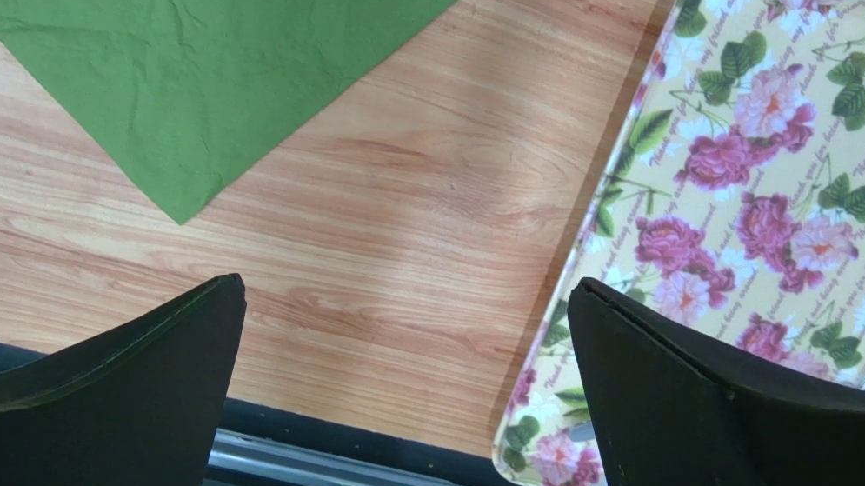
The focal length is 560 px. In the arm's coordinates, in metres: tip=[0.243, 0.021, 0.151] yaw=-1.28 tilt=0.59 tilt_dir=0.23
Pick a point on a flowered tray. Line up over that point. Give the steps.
Flowered tray: at (792, 149)
Spot straight below the gripper: (395, 178)
Gap right in the picture ~ 0.197 m
Gap up in the picture ~ 0.013 m
Picture right, in the arm's axes = (cos(yaw), sin(yaw)) = (cos(-1.28), sin(-1.28)) = (0.287, -0.958)
Picture up, in the arm's axes = (-sin(yaw), cos(yaw)) = (0.958, 0.287)
Move = gap right * picture right + gap up * picture up = 0.197 * (0.287, -0.958) + 0.013 * (0.958, 0.287) = (0.069, -0.185) m
New position = tip + move = (0.243, 0.021) + (0.069, -0.185) = (0.312, -0.164) m
Distance to move = sqrt(0.069**2 + (-0.185)**2) = 0.197 m
Lined up before moving (within 0.02 m)? 0.197 >= 0.02, so no
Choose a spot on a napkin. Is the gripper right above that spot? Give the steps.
Napkin: at (193, 23)
Spot straight below the gripper: (395, 178)
Gap right in the picture ~ -0.091 m
Gap up in the picture ~ 0.075 m
Picture right, in the arm's axes = (cos(yaw), sin(yaw)) = (cos(-1.28), sin(-1.28)) = (0.287, -0.958)
Picture up, in the arm's axes = (-sin(yaw), cos(yaw)) = (0.958, 0.287)
Move = gap right * picture right + gap up * picture up = -0.091 * (0.287, -0.958) + 0.075 * (0.958, 0.287) = (0.046, 0.109) m
New position = tip + move = (0.243, 0.021) + (0.046, 0.109) = (0.289, 0.130) m
Distance to move = sqrt(0.046**2 + 0.109**2) = 0.118 m
Lined up (within 0.02 m)? 0.118 >= 0.02, so no
